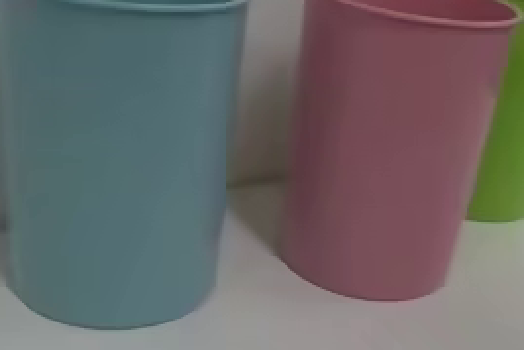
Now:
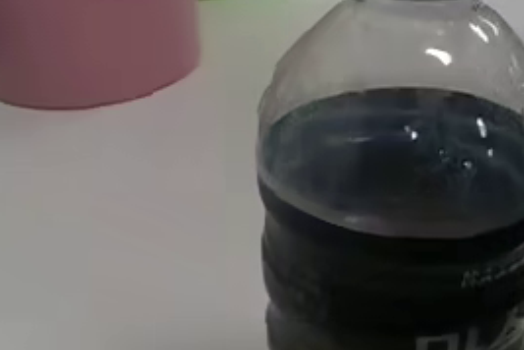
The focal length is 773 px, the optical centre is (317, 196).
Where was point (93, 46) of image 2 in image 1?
[377, 256]
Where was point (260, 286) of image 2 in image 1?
out of view
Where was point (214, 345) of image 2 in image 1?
out of view
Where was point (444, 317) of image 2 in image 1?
out of view
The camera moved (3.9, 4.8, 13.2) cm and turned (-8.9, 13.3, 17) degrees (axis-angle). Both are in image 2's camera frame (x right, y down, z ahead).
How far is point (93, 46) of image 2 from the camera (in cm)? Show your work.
Same point in image 1: (377, 256)
Lens distortion: small
Without the rotation = (377, 256) rotated by (8.9, -13.3, -17) degrees = (196, 143)
Shift in x = 196 - 93 = 103 px
Pixels from centre = 196 - 317 = -121 px
Depth = (focal length · move right - pixels from centre · move ahead) / shift = (773 · 3.9 - (-121) · 13.2) / 103 = (3014.7 - (-1597.2)) / 103 = 4611.9 / 103 = 44.8 cm
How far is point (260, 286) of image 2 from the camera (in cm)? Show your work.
Same point in image 1: out of view, so can't triangulate
Estimated depth ≈ 31.9 cm
